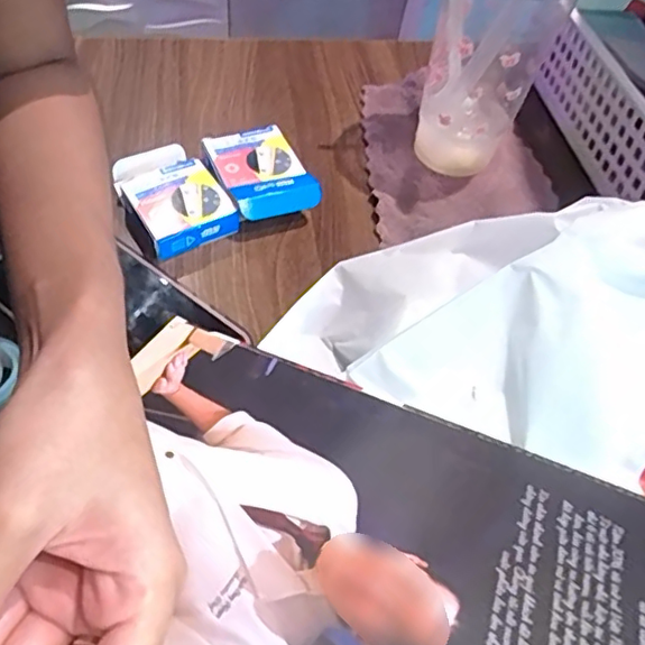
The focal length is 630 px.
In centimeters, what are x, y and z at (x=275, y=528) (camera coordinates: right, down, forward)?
(-1.9, 8.2, 26.1)

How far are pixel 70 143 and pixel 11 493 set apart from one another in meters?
0.17

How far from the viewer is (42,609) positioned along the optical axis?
20.2 cm

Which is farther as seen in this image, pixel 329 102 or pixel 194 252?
pixel 329 102

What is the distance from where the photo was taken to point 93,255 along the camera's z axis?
0.25 metres

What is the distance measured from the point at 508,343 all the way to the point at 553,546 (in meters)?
0.09

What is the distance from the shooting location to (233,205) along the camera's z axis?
405 millimetres

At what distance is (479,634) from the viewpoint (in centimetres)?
24.3

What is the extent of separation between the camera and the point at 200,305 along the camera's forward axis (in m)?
0.36

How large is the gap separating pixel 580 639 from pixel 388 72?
0.47 meters

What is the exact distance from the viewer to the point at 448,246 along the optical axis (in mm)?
392

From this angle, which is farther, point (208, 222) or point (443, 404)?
point (208, 222)

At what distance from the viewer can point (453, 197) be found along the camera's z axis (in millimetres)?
454

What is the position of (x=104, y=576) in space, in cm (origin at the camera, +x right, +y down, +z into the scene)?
(-6.5, 7.6, 19.1)

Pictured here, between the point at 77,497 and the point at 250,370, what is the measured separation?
0.14 metres

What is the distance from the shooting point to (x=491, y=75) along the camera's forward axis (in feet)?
1.50

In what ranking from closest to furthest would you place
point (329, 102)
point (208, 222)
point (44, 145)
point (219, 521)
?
point (219, 521)
point (44, 145)
point (208, 222)
point (329, 102)

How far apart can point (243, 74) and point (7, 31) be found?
0.27m

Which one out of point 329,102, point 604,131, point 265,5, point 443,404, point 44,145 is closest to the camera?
point 44,145

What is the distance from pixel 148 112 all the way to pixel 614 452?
39.6 centimetres

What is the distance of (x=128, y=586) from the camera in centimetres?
18.8

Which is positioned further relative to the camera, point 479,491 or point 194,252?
point 194,252

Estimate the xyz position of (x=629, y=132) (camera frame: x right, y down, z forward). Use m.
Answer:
(0.205, -0.128, 0.432)
